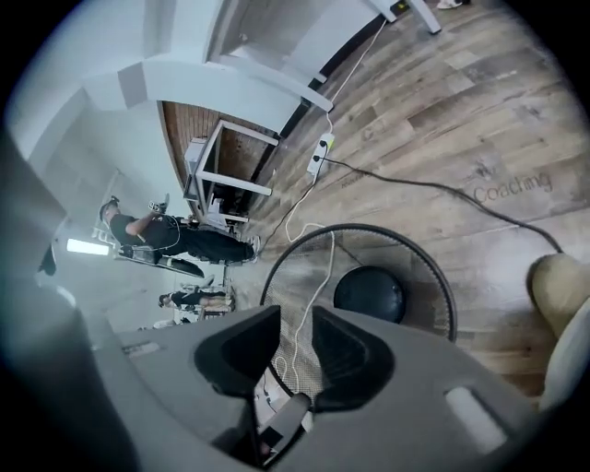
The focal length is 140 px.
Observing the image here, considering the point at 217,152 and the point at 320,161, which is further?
the point at 217,152

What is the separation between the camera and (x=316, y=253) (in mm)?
628

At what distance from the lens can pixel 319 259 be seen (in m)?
0.608

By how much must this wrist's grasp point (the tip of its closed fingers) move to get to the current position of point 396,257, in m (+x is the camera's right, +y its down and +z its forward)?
(0.278, 0.000, 0.221)

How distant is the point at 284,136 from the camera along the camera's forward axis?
1.274 metres

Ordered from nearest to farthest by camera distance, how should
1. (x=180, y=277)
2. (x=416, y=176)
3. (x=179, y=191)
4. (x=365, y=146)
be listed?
1. (x=416, y=176)
2. (x=365, y=146)
3. (x=179, y=191)
4. (x=180, y=277)

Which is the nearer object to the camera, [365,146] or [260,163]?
[365,146]

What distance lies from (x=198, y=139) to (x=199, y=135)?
0.566 feet

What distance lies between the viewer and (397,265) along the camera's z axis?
32.1 centimetres

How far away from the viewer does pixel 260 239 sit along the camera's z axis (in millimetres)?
1483

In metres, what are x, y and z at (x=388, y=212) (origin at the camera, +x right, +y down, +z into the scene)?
(0.272, -0.076, 0.366)

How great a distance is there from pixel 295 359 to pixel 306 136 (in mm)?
1446

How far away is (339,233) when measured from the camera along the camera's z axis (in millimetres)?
527

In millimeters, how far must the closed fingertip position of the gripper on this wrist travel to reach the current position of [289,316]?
747

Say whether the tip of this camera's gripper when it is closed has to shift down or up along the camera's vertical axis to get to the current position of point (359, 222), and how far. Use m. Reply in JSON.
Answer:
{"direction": "up", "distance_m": 0.107}

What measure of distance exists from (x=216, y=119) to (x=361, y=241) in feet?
6.353

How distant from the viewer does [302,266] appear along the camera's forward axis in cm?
70.9

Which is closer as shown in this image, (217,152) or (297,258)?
(297,258)

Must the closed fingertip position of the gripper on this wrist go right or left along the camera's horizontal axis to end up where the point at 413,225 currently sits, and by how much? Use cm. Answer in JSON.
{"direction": "right", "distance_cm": 31.0}

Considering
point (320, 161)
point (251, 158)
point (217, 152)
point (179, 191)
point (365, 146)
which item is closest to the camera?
point (365, 146)

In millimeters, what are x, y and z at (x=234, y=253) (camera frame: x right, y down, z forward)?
(-652, 156, 1388)

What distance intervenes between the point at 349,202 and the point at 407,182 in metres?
0.215

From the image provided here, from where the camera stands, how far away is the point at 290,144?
116.5 centimetres

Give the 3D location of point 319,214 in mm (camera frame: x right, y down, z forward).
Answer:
(109, -114, 654)

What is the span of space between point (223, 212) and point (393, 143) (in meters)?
2.802

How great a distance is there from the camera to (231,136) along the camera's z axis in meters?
1.451

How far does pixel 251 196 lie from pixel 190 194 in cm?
108.3
